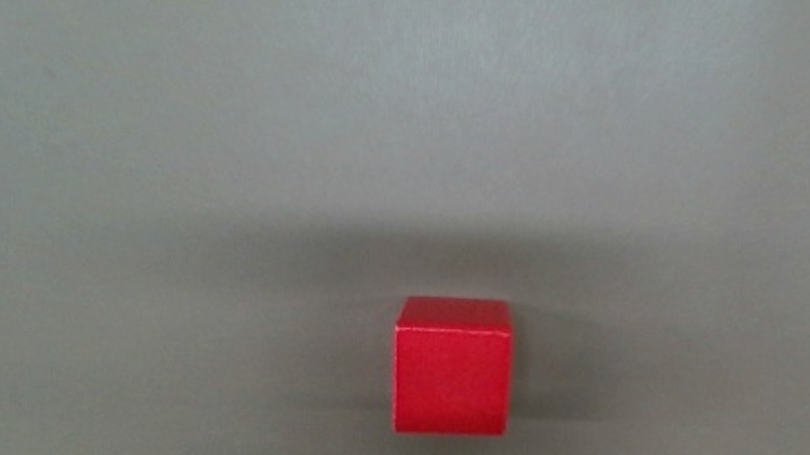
For the red block seen at (450, 368), the width is five centimetres.
The distance from the camera to the red block seen at (450, 368) is twenty-nine centimetres.
